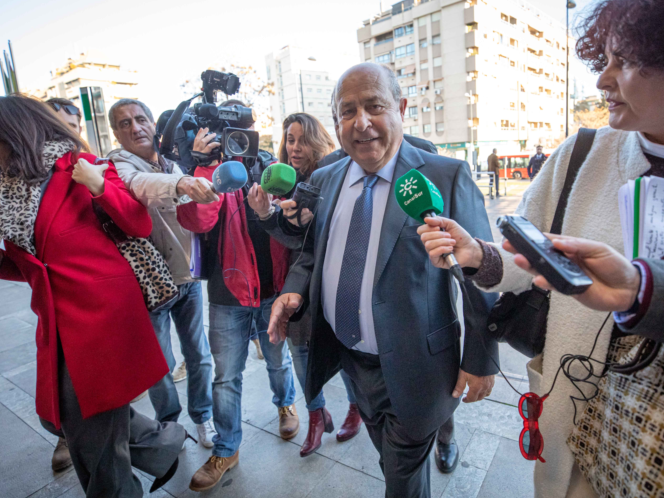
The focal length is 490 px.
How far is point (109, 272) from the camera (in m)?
1.57
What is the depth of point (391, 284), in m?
1.34
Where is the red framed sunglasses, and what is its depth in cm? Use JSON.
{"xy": [530, 426], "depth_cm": 112.9}
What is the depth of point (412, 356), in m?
1.32
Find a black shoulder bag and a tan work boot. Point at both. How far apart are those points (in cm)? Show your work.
Black shoulder bag: at (535, 301), depth ≈ 115.1 cm
Tan work boot: at (212, 472), depth ≈ 192.8 cm
Difference in the image plane ≈ 124.4 cm
Depth difference = 192.8 - 115.1 = 77.7 cm
Straight-line distance = sqrt(difference in the image plane^2 + depth difference^2) = sqrt(124.4^2 + 77.7^2) = 146.7 cm
